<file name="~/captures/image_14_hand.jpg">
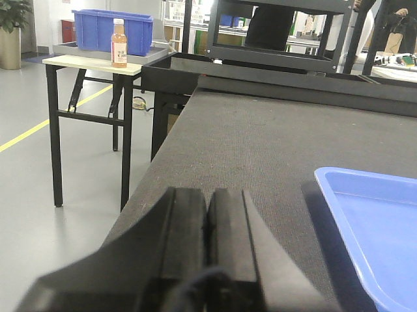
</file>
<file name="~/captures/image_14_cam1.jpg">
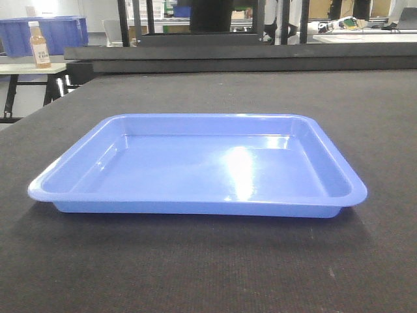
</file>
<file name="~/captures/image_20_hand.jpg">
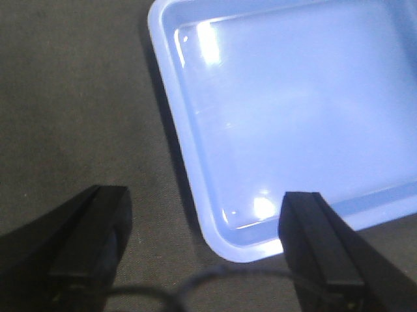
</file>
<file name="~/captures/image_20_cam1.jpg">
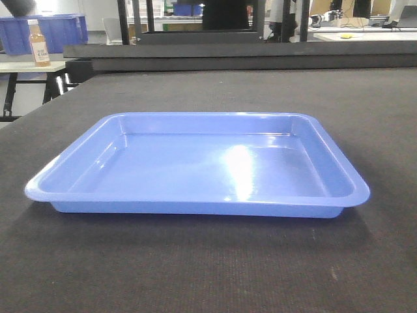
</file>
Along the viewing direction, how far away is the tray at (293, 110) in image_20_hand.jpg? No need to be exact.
0.34 m
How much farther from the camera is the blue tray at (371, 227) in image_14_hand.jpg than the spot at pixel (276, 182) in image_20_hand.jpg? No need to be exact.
0.06 m
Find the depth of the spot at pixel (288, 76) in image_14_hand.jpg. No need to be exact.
1.02 m
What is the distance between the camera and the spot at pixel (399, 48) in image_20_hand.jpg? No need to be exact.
0.37 m
